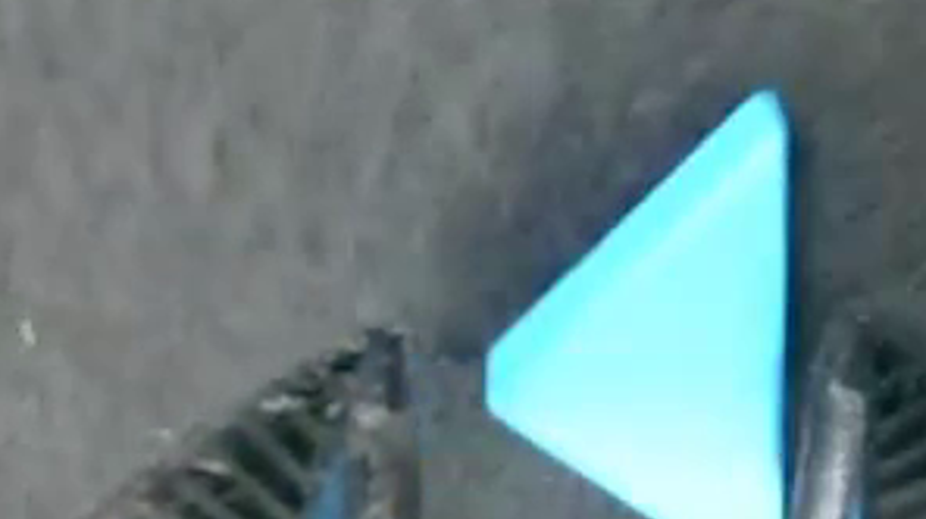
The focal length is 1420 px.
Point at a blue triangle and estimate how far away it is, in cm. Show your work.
Position in the image: (639, 373)
Opposite edges: (502, 338), (784, 342)
Size in pixels = √((784 - 502)² + (342 - 338)²) = 282 px
Real size ≈ 2.4 cm
Distance from the camera = focal length × real size / size in pixels = 1420 × 2.4 / 282 = 12.1 cm
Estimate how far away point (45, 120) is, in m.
0.118
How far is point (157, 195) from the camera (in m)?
0.121
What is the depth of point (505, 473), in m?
0.134
